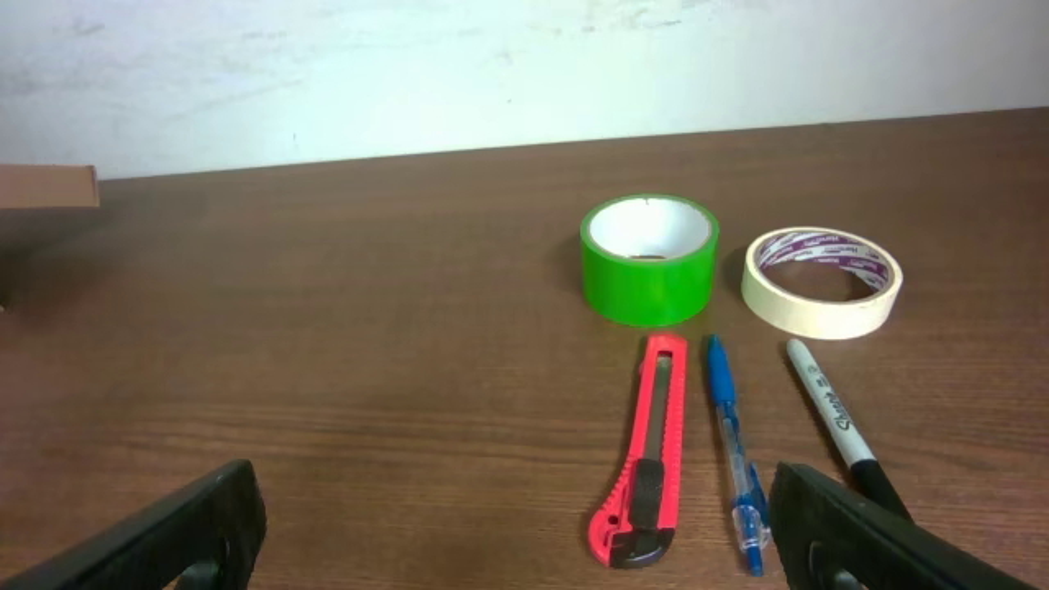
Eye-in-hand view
nearer to lens (the cardboard at (35, 186) / the red plastic utility knife at (635, 518)) = red plastic utility knife
estimated depth of the green tape roll at (649, 231) (centimetres) = 39.7
the green tape roll at (649, 231) breadth (centimetres) = 8.3
measured distance the red plastic utility knife at (635, 518) to the green tape roll at (649, 231) (centimetres) = 22.0
